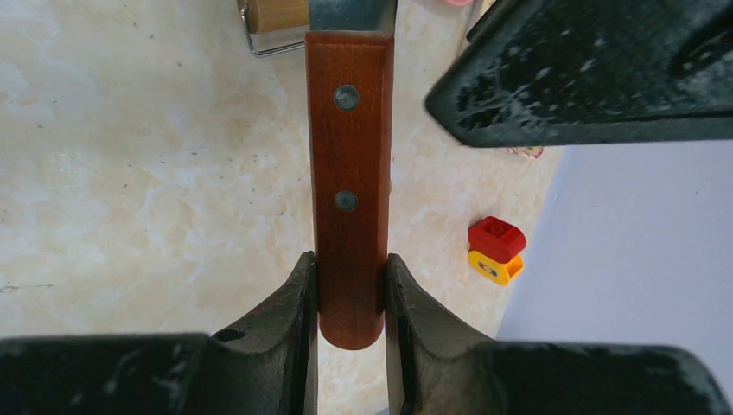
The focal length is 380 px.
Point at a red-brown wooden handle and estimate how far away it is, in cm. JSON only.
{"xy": [349, 56], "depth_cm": 9.2}
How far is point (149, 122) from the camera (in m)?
0.216
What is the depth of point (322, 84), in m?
0.096
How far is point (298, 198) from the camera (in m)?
0.300
